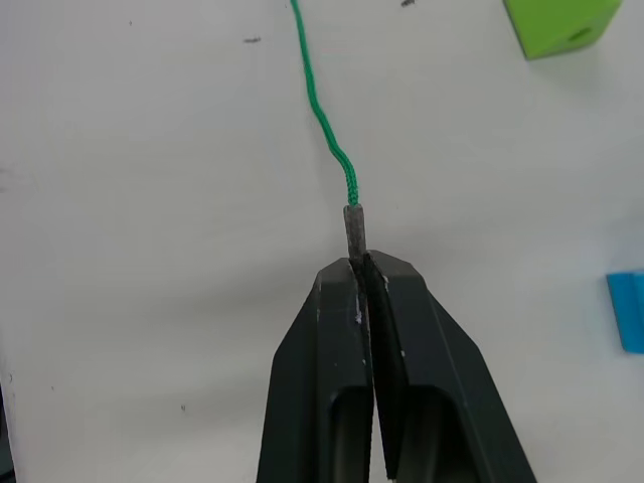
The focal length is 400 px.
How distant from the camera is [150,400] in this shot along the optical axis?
12.1cm

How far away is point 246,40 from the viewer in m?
0.141

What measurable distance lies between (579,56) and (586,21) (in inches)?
0.77

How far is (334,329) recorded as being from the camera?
6.6 cm

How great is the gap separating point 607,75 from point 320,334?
15.9 cm

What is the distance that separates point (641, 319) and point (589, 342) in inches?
0.71

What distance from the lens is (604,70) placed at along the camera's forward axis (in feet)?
0.490

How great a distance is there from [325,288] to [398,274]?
0.015 meters

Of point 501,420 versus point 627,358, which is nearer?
point 501,420

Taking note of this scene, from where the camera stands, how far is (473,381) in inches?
2.42

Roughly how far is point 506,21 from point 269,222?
0.398ft

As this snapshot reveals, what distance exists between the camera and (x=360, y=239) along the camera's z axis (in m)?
0.107

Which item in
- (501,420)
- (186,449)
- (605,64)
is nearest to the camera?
(501,420)

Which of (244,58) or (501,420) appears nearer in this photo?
(501,420)

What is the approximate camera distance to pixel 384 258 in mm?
91

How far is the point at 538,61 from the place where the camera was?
14.9 cm

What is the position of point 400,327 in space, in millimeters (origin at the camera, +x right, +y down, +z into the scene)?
(13, 15, 66)

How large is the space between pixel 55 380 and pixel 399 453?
109 millimetres

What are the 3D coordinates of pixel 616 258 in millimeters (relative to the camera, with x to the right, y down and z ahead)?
(106, 7, 140)

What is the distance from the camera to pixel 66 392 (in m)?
0.119

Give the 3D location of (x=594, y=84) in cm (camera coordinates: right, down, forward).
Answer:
(10.4, -5.9, 14.8)

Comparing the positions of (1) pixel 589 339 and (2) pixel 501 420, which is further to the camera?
(1) pixel 589 339

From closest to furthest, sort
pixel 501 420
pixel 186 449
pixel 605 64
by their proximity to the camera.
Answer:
pixel 501 420
pixel 186 449
pixel 605 64
